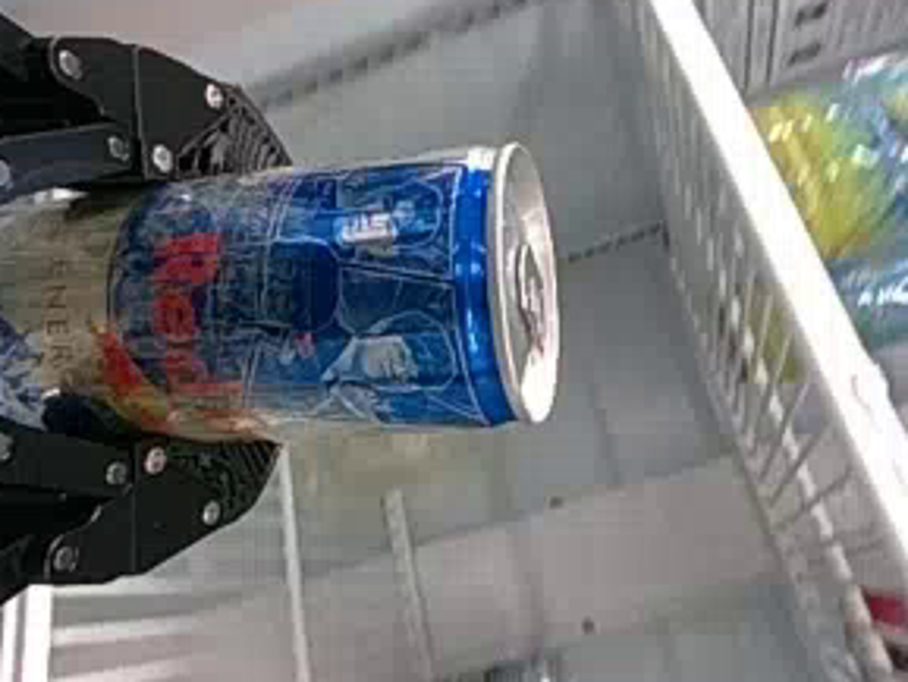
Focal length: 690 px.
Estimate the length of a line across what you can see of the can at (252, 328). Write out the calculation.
Real span: about 4.9 cm
Edges: (243, 178), (259, 432)
Span in pixels = sqrt((259 - 243)^2 + (432 - 178)^2) = 255 px
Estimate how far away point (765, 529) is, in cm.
48.2
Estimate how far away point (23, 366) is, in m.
0.130
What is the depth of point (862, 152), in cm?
23.3
